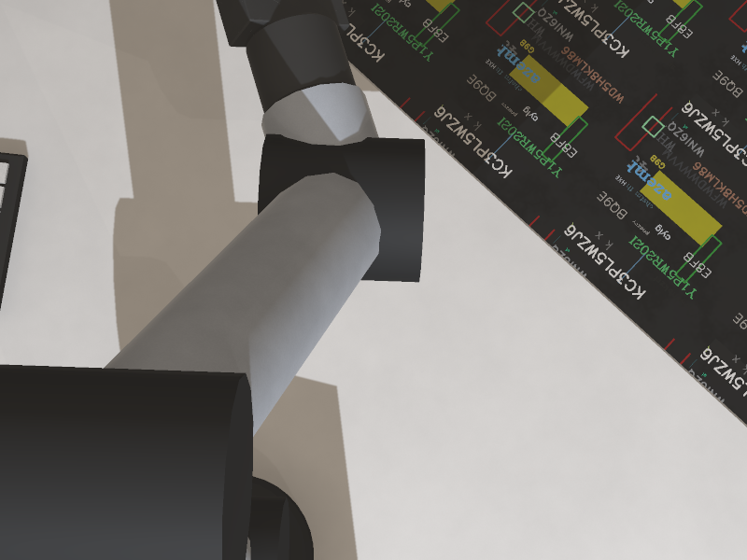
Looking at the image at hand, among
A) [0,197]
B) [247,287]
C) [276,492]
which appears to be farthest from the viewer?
[0,197]

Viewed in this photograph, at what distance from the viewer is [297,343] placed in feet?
1.680

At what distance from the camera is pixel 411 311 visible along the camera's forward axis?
0.836 m

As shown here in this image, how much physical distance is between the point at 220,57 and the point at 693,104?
1.038m

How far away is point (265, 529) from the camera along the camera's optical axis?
61.5cm

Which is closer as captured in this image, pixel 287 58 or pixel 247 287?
pixel 247 287

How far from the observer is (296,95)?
2.179 feet

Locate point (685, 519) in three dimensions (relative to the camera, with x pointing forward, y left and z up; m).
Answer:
(0.806, -0.233, -0.179)

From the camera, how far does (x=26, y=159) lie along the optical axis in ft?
2.799

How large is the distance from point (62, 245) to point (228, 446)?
1.661ft

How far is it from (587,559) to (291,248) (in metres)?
0.391

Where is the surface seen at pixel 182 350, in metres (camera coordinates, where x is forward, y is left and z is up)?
(0.450, 0.079, -0.029)

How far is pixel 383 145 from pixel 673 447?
34.3 centimetres

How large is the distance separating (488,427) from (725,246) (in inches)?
37.94

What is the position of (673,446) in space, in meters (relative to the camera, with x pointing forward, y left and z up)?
(0.816, -0.227, -0.126)

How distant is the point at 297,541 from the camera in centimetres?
76.8

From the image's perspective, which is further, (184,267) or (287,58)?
(184,267)

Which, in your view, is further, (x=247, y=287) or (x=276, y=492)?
(x=276, y=492)

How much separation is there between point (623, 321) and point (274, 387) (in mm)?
421

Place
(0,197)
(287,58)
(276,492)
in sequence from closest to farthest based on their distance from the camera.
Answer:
(287,58)
(276,492)
(0,197)

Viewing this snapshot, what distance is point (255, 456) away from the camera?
2.672 ft

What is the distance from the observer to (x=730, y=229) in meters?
1.660

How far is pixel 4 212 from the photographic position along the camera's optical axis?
0.836 meters
